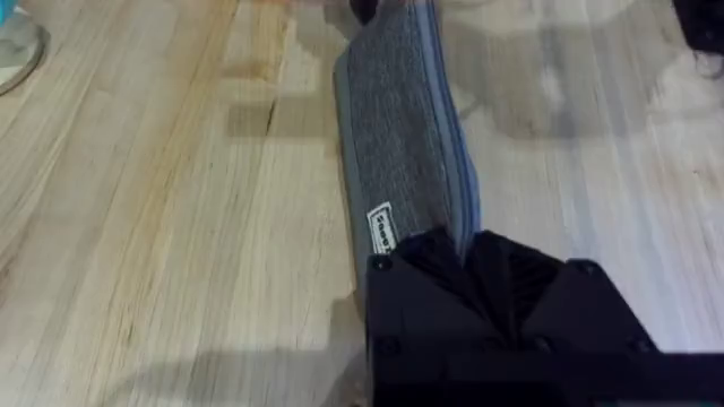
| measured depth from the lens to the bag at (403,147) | 22.0 centimetres |
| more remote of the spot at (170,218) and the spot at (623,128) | the spot at (623,128) |
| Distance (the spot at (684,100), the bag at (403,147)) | 31.6 centimetres |
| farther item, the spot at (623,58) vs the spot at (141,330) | the spot at (623,58) |
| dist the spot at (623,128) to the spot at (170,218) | 36.7 centimetres |
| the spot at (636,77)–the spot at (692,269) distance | 18.1 centimetres |
